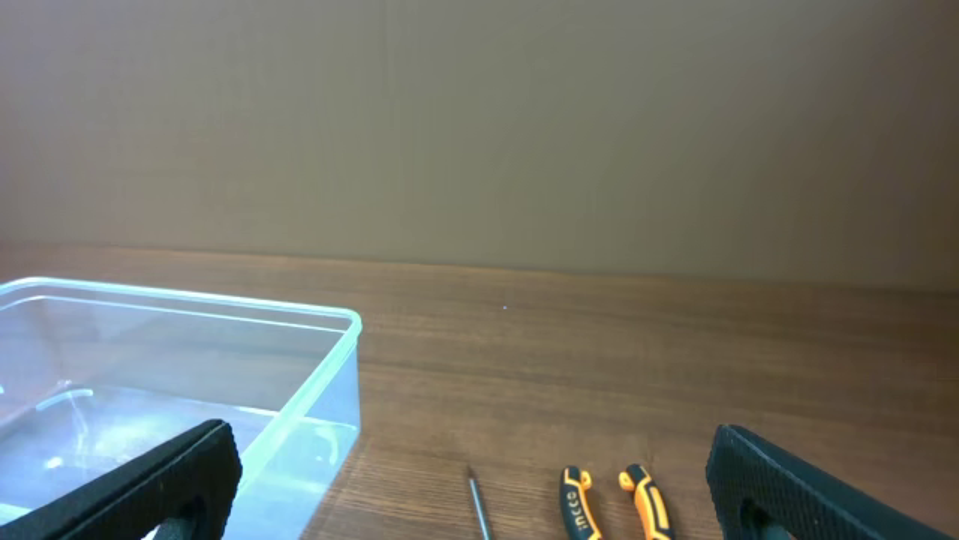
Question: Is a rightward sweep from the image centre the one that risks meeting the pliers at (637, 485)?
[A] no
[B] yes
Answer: [B] yes

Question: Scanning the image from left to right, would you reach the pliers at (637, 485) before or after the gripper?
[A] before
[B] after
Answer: [B] after

